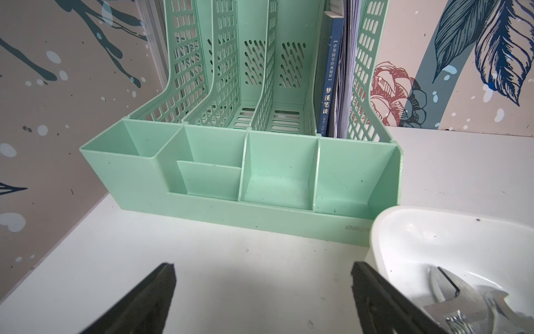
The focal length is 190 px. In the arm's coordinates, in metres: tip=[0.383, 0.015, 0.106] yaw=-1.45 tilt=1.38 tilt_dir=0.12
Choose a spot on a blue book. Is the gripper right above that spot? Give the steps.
Blue book: at (327, 87)
Going straight down, the gripper lands at: (262, 329)
Error right in the image ≈ 0.063 m
Error up in the image ≈ 0.147 m
Image right, in the arm's axes = (cos(yaw), sin(yaw)) = (cos(-1.45), sin(-1.45)) = (0.121, -0.993)
Image up, in the arm's axes = (-sin(yaw), cos(yaw)) = (0.993, 0.121)
Move = error right × image right + error up × image up = 0.063 × (0.121, -0.993) + 0.147 × (0.993, 0.121) = (0.154, -0.045) m
Goal = tip + move = (0.383, 0.015) + (0.154, -0.045) = (0.537, -0.030) m
Distance to move = √(0.154² + (-0.045)²) = 0.160 m
Lined up (within 0.02 m)? 0.160 ≥ 0.02, so no
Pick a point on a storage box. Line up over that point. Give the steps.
Storage box: at (433, 231)
Going straight down, the gripper lands at: (262, 329)
Error right in the image ≈ 0.165 m
Error up in the image ≈ 0.061 m
Image right, in the arm's axes = (cos(yaw), sin(yaw)) = (cos(-1.45), sin(-1.45)) = (0.121, -0.993)
Image up, in the arm's axes = (-sin(yaw), cos(yaw)) = (0.993, 0.121)
Move = error right × image right + error up × image up = 0.165 × (0.121, -0.993) + 0.061 × (0.993, 0.121) = (0.081, -0.156) m
Goal = tip + move = (0.383, 0.015) + (0.081, -0.156) = (0.464, -0.141) m
Distance to move = √(0.081² + (-0.156)²) = 0.176 m
Lined up before moving (within 0.02 m)? 0.176 ≥ 0.02, so no
